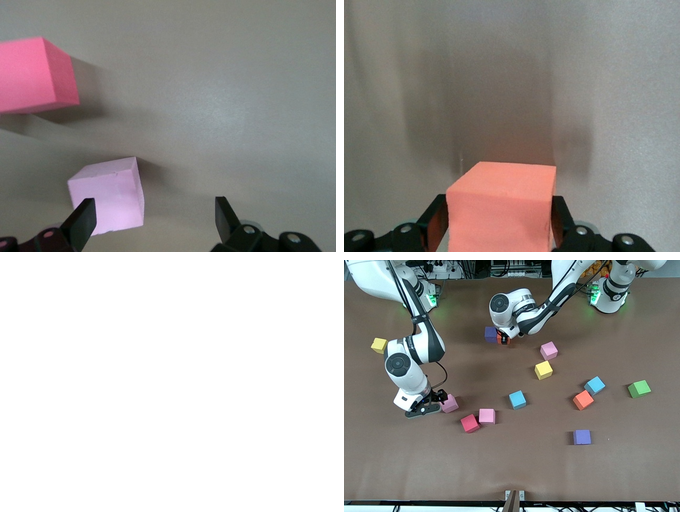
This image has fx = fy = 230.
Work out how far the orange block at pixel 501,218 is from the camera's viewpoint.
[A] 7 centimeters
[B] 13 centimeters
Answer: B
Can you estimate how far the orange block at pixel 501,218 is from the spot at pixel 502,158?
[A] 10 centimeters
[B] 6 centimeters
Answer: B
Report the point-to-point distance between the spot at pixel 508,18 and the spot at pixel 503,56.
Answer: 3 centimeters
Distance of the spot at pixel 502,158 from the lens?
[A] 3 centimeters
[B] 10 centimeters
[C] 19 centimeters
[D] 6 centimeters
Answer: C
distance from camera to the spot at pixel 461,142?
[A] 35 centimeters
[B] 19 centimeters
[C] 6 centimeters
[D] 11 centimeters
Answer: B
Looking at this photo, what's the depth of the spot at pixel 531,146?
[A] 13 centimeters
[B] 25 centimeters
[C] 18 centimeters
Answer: C
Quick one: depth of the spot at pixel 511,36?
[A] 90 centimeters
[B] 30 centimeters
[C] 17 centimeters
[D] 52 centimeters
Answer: C
